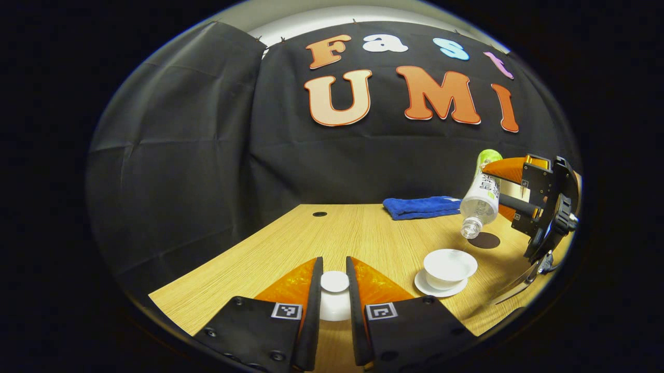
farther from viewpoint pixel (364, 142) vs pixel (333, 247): pixel (364, 142)
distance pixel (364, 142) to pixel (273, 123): 46.3 centimeters
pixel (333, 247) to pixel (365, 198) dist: 40.1 centimeters
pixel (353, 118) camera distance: 65.8 centimeters
